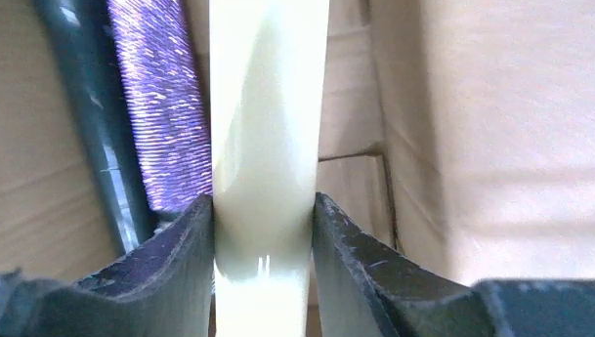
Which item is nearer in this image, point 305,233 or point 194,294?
point 194,294

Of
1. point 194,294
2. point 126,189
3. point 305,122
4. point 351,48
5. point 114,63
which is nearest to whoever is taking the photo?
point 194,294

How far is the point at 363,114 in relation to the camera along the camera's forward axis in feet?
0.963

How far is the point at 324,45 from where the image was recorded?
11.2 cm

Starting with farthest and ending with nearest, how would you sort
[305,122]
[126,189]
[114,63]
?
[126,189]
[114,63]
[305,122]

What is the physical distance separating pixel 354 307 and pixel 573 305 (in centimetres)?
4.5

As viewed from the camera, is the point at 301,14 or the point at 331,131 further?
the point at 331,131

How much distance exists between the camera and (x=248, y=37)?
0.341 feet

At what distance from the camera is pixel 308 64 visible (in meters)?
0.109

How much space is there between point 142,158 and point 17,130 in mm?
74

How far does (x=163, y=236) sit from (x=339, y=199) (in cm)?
20.9

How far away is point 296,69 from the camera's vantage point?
108 millimetres

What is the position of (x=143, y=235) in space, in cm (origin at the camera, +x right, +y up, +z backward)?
(-9.6, -4.2, -25.6)

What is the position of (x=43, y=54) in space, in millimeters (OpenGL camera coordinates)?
(-156, 70, -244)

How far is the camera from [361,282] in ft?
0.246

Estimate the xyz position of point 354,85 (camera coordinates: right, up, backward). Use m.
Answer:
(0.038, 0.057, -0.292)

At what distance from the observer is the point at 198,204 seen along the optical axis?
0.420ft

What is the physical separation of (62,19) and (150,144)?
0.298ft

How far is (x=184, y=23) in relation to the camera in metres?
0.235

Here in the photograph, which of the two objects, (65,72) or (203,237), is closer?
(203,237)

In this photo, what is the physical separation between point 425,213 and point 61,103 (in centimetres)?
23.3

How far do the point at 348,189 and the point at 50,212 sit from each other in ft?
0.633

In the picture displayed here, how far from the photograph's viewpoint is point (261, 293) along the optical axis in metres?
0.132
